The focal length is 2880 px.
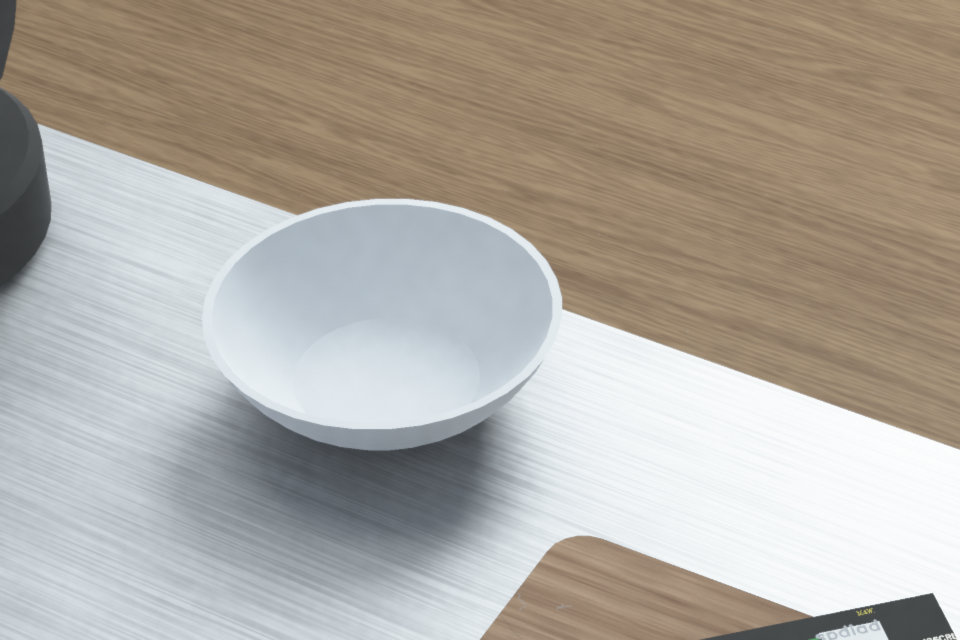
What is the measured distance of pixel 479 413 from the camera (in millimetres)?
875

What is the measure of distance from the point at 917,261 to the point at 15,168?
47.61 inches

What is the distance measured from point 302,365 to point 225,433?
36 mm

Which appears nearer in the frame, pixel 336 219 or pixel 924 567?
pixel 924 567

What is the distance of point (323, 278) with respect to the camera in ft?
3.109

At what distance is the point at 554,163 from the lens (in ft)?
7.151

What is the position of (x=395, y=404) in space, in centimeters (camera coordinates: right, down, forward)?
(-2.7, 2.7, 91.6)

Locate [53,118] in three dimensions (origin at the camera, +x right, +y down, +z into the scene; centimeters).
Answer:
(-33.2, -15.7, 224.0)

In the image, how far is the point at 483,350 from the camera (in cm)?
93.2

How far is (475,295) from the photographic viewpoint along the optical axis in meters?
0.942

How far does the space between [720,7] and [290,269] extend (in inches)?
56.54

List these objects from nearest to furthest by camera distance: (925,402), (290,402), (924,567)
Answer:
(924,567) < (290,402) < (925,402)

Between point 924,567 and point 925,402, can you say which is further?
point 925,402

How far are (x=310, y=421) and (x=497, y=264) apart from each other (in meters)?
0.103

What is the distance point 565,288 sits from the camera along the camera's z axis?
2065 millimetres

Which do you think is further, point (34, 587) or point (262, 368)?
point (262, 368)

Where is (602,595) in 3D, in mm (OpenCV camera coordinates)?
(36, 82, 853)

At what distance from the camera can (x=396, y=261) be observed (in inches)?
37.45

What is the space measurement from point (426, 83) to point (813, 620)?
4.935 ft

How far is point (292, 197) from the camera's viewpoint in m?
2.155

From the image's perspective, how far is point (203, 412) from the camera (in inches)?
36.26

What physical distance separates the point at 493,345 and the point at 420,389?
29 millimetres

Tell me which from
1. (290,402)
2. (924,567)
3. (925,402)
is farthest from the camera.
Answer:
(925,402)
